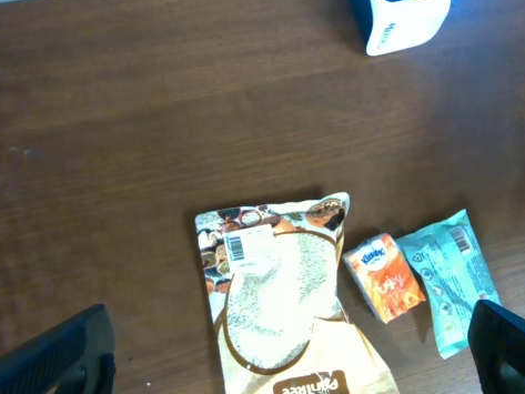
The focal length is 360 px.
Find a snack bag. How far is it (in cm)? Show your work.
Pixel: (442, 249)
Edge pixels: (428, 294), (487, 271)
Apparent span = √((487 - 428)² + (294 - 271)²) = 63 px
Real span ≈ 6.5 cm
Depth = focal length · real span / apparent span = 360 · 6.5 / 63 = 37.1 cm
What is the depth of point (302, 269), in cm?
34.7
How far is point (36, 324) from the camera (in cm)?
33.7
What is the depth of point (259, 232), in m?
0.358
